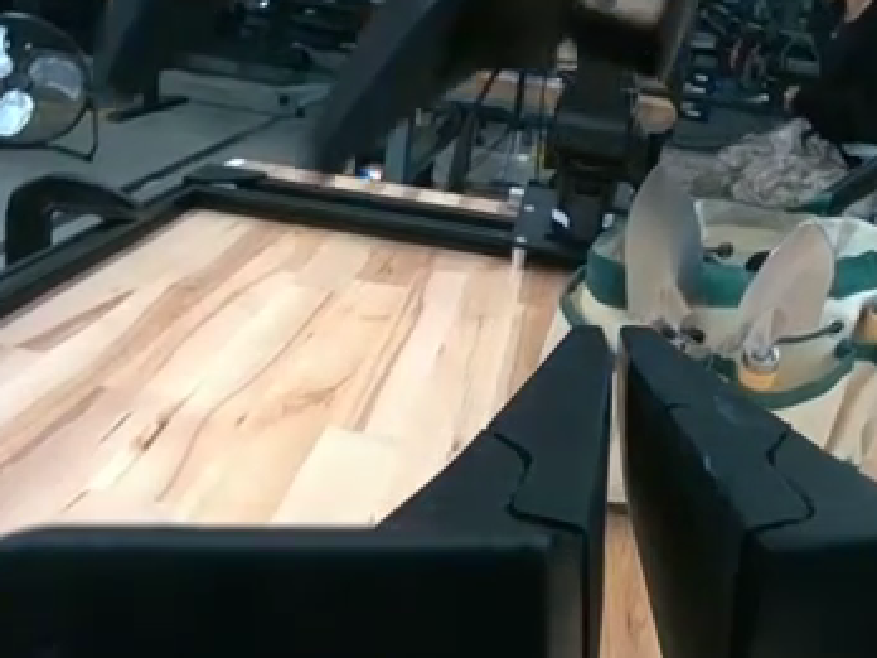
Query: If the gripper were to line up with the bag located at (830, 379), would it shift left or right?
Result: Right
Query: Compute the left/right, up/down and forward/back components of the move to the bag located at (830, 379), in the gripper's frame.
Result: 13.2 centimeters right, then 15.3 centimeters down, then 25.8 centimeters forward
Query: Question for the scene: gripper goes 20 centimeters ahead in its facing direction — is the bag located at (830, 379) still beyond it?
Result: Yes
